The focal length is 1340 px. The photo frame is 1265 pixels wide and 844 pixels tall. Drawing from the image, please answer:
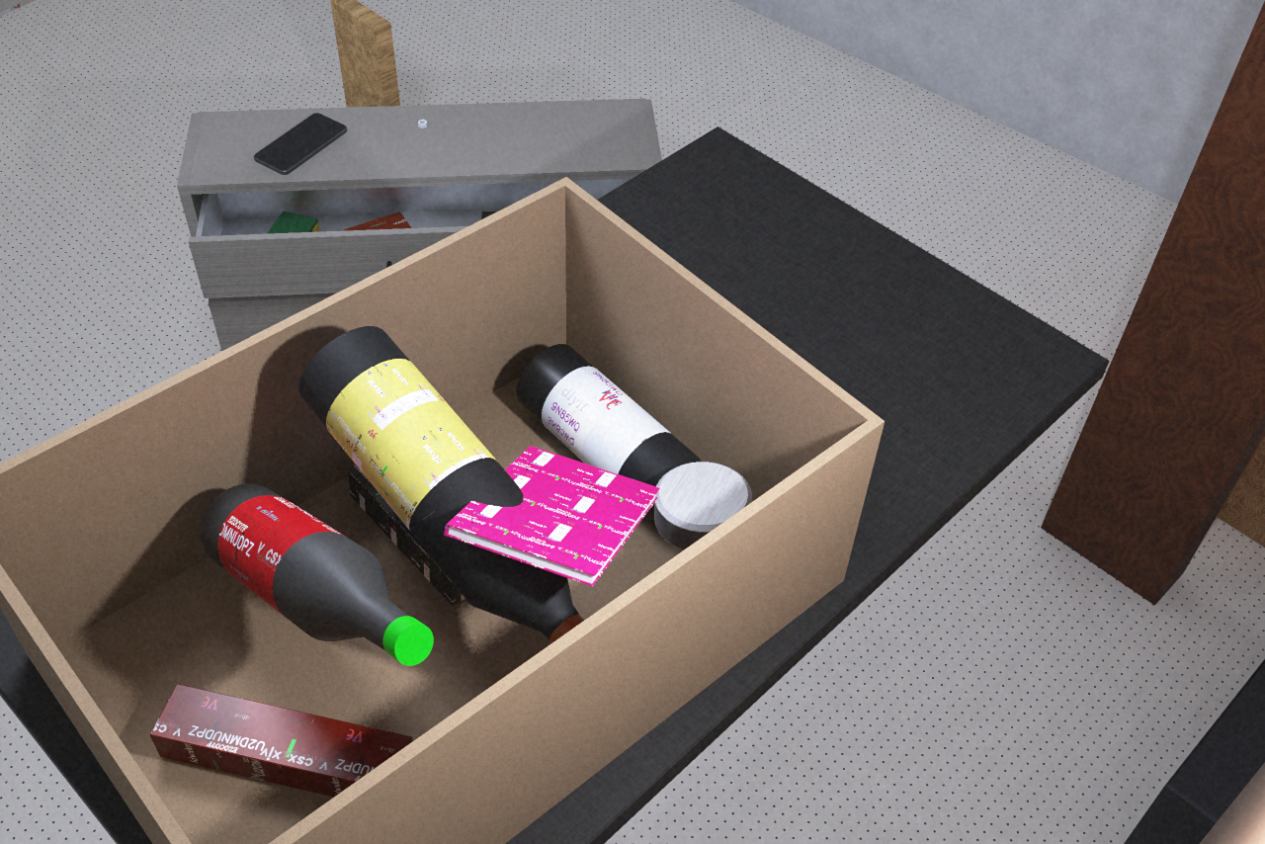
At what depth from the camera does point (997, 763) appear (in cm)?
215.6

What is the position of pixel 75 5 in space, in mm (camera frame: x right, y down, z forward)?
(-1463, -1095, 3533)

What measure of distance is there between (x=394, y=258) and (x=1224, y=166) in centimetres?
117.6

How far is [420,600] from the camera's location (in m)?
1.20

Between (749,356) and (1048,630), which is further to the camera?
(1048,630)

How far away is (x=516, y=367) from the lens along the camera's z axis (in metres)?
1.38

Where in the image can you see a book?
[558, 516]

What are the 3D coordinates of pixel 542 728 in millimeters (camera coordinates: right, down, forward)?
(-66, 222, 975)

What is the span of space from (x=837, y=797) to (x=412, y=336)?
121.6 cm

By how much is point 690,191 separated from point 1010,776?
113.0 centimetres

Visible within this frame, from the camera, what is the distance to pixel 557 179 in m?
2.05

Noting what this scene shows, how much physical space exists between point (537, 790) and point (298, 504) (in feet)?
1.29

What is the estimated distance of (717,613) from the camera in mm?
1073

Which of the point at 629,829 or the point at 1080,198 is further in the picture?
the point at 1080,198

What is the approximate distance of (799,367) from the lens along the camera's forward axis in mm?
1109

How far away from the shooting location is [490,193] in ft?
7.08

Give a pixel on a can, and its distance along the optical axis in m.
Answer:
[698,501], 1.156 m

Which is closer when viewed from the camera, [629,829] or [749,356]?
[749,356]

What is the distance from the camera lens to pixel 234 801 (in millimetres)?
1070
